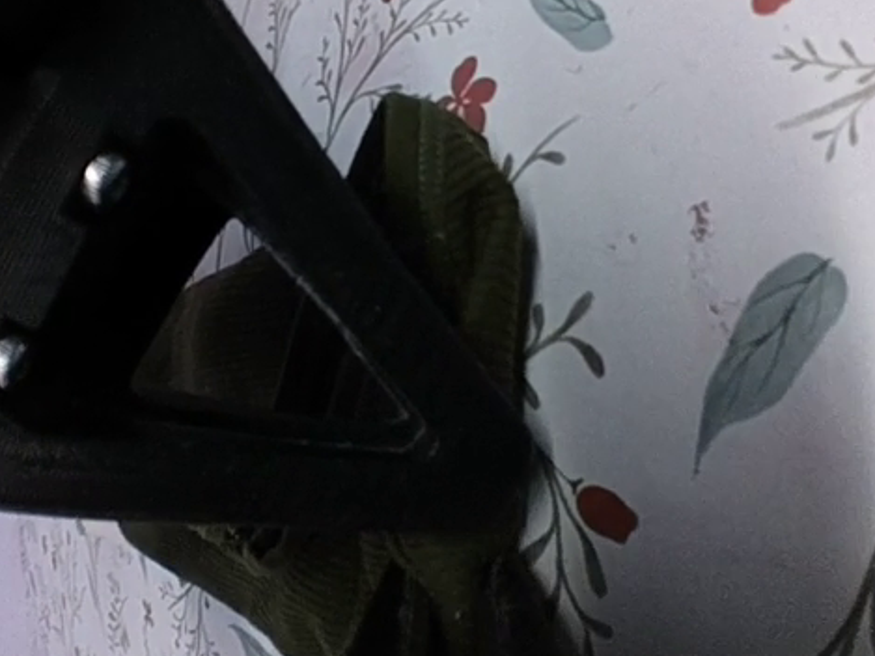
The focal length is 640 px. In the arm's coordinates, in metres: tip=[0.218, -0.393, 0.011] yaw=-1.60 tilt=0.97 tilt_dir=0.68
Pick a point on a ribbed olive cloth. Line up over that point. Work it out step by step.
Ribbed olive cloth: pixel (418, 621)
Where the gripper would land: (455, 578)
Error right in the picture ≈ 0.008 m, ignoring height (the point only appears left of the landing spot because of the viewpoint)
Error up in the picture ≈ -0.002 m
Picture right, in the arm's axes = (cos(yaw), sin(yaw)) = (cos(-1.60), sin(-1.60)) = (-0.029, -1.000)
Picture up, in the arm's axes = (-sin(yaw), cos(yaw)) = (1.000, -0.029)
Move = error right × picture right + error up × picture up = 0.008 × (-0.029, -1.000) + (-0.002) × (1.000, -0.029) = (-0.002, -0.008) m
Goal = tip + move = (0.218, -0.393) + (-0.002, -0.008) = (0.216, -0.401) m
Length of the move = √((-0.002)² + (-0.008)²) = 0.008 m
Lined up to begin with (within 0.02 m)? 0.008 < 0.02, so yes
